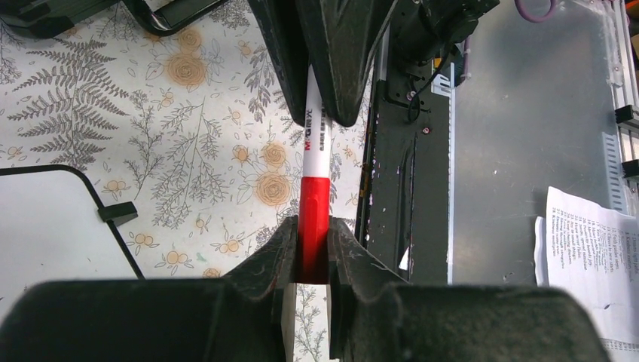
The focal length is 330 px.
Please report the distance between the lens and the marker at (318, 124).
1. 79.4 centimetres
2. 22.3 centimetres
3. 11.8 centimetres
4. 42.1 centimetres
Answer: 3
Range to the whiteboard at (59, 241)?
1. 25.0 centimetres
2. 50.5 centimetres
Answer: 1
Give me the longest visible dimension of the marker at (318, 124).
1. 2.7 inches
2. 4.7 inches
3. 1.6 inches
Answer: 1
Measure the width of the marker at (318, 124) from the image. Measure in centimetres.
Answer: 1.0 centimetres.
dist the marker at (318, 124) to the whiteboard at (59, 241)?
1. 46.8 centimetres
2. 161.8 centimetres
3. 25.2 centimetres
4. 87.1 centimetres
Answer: 3
